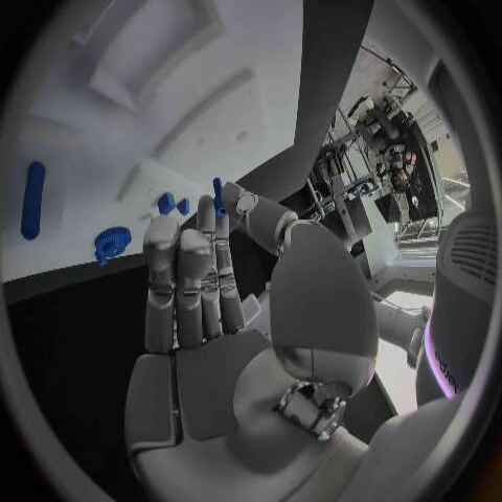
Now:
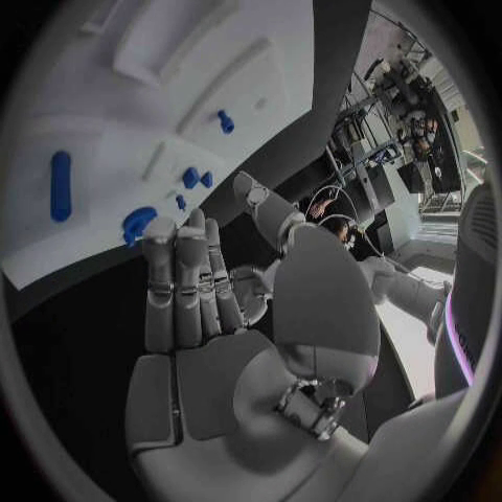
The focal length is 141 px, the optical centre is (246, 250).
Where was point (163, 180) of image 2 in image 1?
[138, 203]
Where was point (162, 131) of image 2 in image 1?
[138, 154]
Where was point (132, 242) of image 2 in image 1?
[104, 260]
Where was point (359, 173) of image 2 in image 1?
[338, 205]
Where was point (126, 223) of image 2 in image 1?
[97, 241]
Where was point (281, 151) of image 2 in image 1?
[262, 183]
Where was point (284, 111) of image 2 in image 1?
[266, 145]
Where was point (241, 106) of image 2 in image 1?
[221, 137]
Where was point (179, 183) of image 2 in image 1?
[154, 208]
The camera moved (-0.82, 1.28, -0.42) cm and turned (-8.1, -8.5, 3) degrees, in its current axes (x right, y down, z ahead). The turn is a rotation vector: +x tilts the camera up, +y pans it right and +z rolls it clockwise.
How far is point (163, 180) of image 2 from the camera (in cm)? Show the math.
Match in image 1: (138, 203)
Lens distortion: too large to triangulate
Estimated depth ≈ 16.9 cm
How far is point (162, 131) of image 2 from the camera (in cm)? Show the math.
Match in image 1: (138, 154)
Lens distortion: too large to triangulate
Estimated depth ≈ 10.5 cm
